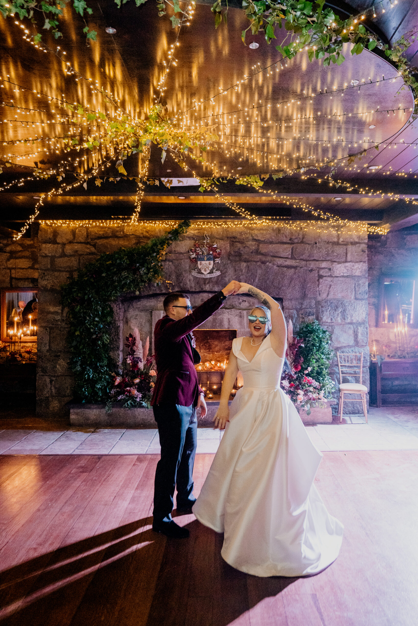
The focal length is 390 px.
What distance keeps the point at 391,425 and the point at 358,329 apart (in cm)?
153

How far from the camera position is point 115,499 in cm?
330

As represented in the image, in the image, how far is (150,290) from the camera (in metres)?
6.12

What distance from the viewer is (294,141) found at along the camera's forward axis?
11.7 feet

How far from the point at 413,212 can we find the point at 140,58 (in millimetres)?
4454

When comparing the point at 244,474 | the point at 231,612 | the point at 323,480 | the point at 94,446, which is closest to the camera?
the point at 231,612

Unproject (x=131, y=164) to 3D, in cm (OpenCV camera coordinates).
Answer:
(-82, -158, 412)

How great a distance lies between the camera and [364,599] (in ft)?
7.17

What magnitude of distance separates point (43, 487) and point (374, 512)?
9.36ft

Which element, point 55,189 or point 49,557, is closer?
point 49,557

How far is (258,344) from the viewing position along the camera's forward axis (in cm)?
274

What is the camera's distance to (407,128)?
327 centimetres

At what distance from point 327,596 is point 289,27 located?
3041mm

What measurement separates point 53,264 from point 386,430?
5.48 m

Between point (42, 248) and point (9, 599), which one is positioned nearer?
point (9, 599)

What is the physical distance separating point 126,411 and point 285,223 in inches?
147

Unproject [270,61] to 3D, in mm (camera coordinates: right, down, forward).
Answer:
(364, -1494, 2312)

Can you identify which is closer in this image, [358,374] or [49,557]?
[49,557]

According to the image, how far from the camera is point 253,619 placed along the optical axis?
2.03 metres

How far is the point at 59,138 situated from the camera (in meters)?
3.46

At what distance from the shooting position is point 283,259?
6215 mm

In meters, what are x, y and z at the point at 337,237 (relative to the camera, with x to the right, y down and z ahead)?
(2.06, -1.21, 6.25)

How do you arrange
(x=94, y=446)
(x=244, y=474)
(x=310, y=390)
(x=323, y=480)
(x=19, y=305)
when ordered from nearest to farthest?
(x=244, y=474) < (x=323, y=480) < (x=94, y=446) < (x=310, y=390) < (x=19, y=305)
